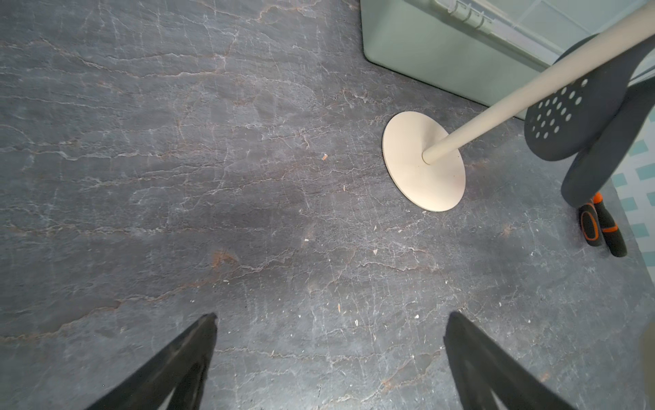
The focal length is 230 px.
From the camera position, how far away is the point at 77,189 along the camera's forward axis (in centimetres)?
16.8

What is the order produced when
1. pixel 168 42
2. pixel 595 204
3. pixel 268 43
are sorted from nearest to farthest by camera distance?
pixel 168 42 < pixel 268 43 < pixel 595 204

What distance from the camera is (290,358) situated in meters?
0.19

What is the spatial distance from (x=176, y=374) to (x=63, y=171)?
0.19 m

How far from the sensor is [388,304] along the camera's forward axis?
23.2 centimetres

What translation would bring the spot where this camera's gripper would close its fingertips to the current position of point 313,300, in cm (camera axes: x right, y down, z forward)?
(-1.6, 3.5, 11.1)

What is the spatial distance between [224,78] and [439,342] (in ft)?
1.13

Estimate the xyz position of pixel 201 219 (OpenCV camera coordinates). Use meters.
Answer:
(-0.109, 0.016, 0.192)

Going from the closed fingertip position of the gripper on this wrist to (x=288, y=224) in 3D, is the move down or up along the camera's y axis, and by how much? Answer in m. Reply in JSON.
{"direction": "up", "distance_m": 0.028}

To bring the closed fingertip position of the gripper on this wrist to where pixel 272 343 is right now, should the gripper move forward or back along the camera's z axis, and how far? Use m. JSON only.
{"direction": "forward", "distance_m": 0.089}

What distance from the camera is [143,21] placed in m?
0.23

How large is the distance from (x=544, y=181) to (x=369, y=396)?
1.510 ft

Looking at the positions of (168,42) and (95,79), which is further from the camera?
(168,42)

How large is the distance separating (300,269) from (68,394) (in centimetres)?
15.7

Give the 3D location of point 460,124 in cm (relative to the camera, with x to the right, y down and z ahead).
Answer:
(21.1, -11.3, 37.2)

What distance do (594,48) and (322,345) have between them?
295 mm

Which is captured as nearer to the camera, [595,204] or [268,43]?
[268,43]

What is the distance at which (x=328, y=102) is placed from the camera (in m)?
0.28

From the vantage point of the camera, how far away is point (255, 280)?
0.19 meters

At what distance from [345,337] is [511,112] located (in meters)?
0.25

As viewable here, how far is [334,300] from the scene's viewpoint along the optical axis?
0.21 meters

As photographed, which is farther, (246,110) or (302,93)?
(302,93)

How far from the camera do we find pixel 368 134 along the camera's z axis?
291mm

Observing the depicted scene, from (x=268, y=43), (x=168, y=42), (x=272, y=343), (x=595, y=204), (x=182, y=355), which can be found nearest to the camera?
(x=182, y=355)

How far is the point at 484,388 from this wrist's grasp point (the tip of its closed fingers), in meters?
0.06

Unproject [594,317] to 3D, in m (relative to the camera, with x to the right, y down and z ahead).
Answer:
(0.406, 0.171, 0.352)

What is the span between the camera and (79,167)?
0.17 meters
